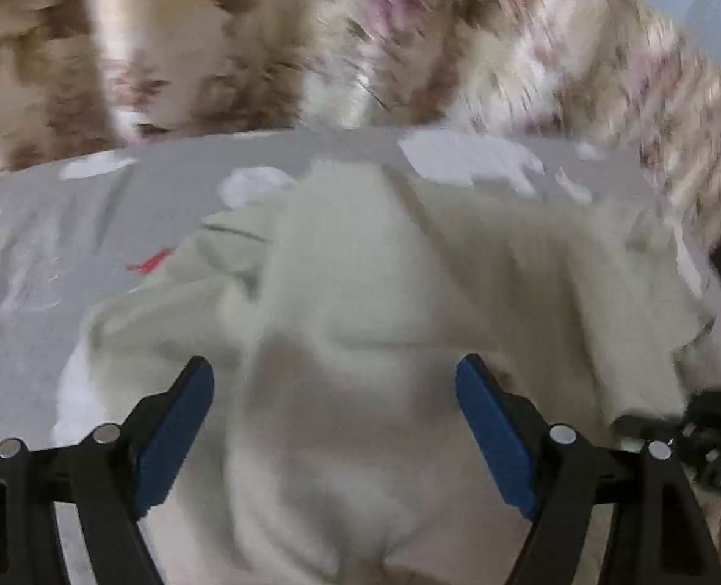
<question>What's the camera's distance to the point at x=534, y=36? In mm, please. Reply in plain English.</question>
<answer>Somewhere near 369 mm.</answer>
<question>Check: the floral curtain at x=210, y=8 nearer than 500 mm to camera? Answer "missing" if you can't see it.</question>
<answer>yep</answer>
<question>Compute the depth of the point at x=224, y=285 in camera coordinates. In mm, please. Reply in plain English.</question>
<answer>Somewhere near 194 mm.</answer>
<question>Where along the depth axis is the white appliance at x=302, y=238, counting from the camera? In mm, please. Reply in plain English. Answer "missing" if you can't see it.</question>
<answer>missing</answer>
